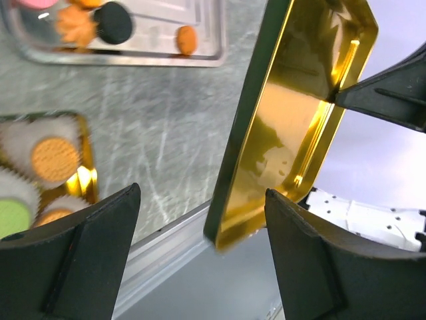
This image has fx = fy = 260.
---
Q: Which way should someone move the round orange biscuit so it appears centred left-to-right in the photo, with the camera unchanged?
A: right
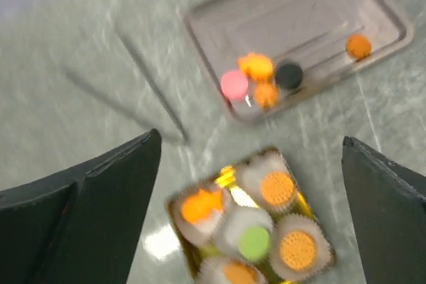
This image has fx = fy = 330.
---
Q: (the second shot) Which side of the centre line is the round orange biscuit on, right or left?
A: right
